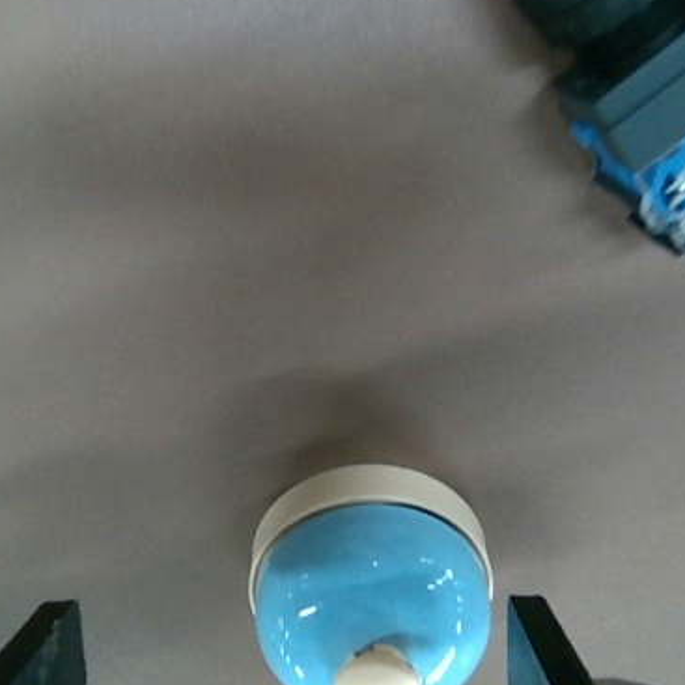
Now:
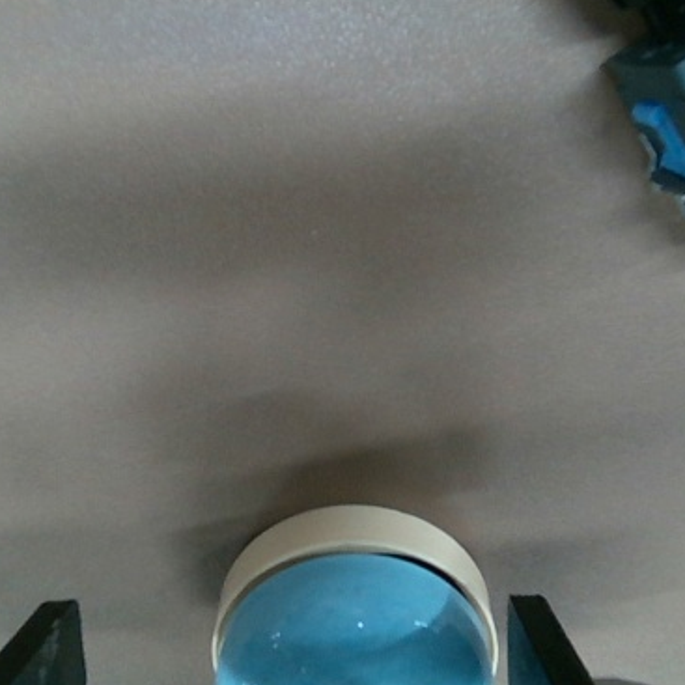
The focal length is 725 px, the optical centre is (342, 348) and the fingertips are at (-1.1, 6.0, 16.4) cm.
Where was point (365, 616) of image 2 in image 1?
[378, 556]
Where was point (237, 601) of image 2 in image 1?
[270, 549]
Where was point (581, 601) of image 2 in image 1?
[557, 538]
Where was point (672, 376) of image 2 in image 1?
[622, 344]
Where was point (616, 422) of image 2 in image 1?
[577, 386]
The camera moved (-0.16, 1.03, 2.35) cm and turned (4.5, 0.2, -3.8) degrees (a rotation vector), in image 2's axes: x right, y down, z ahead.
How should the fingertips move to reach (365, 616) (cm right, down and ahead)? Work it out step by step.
Same point in image 1: (378, 556)
Lens distortion: small
Corrected for the turn = (378, 556) rotated by (-4.5, -0.2, 3.8) degrees = (360, 621)
Disparity in x = 360 - 365 = -5 px, too small to triangulate
Estimated depth ≈ 13.7 cm
Right of the camera = (x - centre x) * depth / focal length = (365 - 342) * 13.7 / 725 = 0.4 cm
Down from the camera = (y - centre y) * depth / focal length = (616 - 348) * 13.7 / 725 = 5.1 cm
Offset = (right, down, depth) - fingertips = (0.4, 5.1, 13.7) - (-1.1, 6.0, 16.4) = (1.5, -0.9, -2.7) cm
Would closing now pinch that exact spot? maybe
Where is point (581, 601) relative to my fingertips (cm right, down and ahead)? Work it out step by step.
Same point in image 1: (557, 538)
Lens distortion: small
Corrected for the turn = (557, 538) rotated by (-4.5, -0.2, 3.8) degrees = (544, 614)
Disparity in x = 544 - 581 = -37 px
Pixels from centre = 544 - 342 = 202 px
Depth = (focal length * move right - pixels from centre * move ahead) / disparity = (725 * (-0.16) - 202 * 2.35) / (-37) = (-116 - 474.7) / (-37) = -590.7 / (-37) = 16.0 cm
Right of the camera = (x - centre x) * depth / focal length = (581 - 342) * 16.0 / 725 = 5.3 cm
Down from the camera = (y - centre y) * depth / focal length = (601 - 348) * 16.0 / 725 = 5.6 cm
Offset = (right, down, depth) - fingertips = (5.3, 5.6, 16.0) - (-1.1, 6.0, 16.4) = (6.4, -0.4, -0.4) cm
Would closing now pinch that exact spot? no
